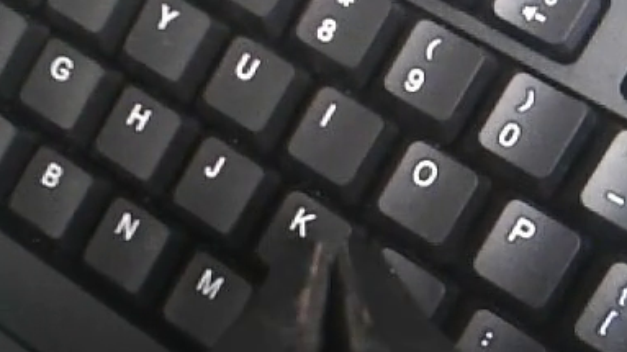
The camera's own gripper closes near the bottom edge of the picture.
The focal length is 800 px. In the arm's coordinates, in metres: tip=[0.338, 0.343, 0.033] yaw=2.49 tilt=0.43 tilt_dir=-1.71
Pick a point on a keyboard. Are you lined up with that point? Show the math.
Keyboard: at (149, 20)
Spot straight below the gripper: (357, 307)
Offset right in the image ≈ -0.042 m
Offset up in the image ≈ 0.051 m
Image right, in the arm's axes = (cos(yaw), sin(yaw)) = (cos(2.49), sin(2.49)) = (-0.795, 0.606)
Image up, in the arm's axes = (-sin(yaw), cos(yaw)) = (-0.606, -0.795)
Move = offset right * image right + offset up * image up = -0.042 * (-0.795, 0.606) + 0.051 * (-0.606, -0.795) = (0.002, -0.066) m
Goal = tip + move = (0.338, 0.343) + (0.002, -0.066) = (0.340, 0.277) m
Distance to move = sqrt(0.002^2 + (-0.066)^2) = 0.066 m
Lined up (within 0.02 m)? 0.066 >= 0.02, so no
